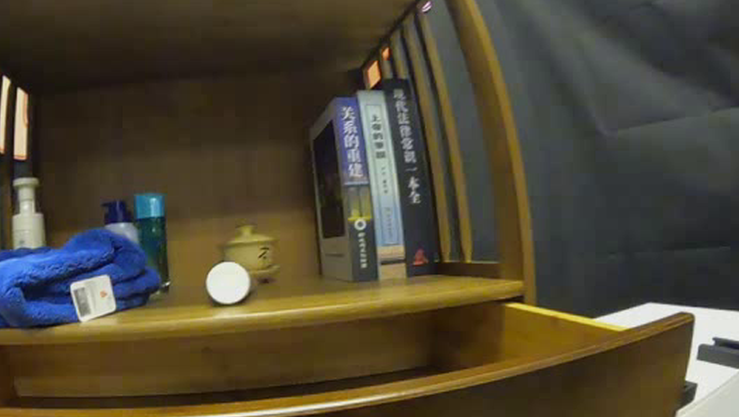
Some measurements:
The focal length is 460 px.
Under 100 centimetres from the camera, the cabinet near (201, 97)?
yes
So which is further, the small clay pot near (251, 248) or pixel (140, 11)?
the small clay pot near (251, 248)
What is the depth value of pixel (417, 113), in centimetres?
Close to 57.7 centimetres.
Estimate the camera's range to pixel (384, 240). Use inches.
It's 21.4 inches away.
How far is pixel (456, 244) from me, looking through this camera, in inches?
Estimated at 22.3 inches.
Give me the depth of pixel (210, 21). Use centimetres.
Its depth is about 53.1 centimetres.
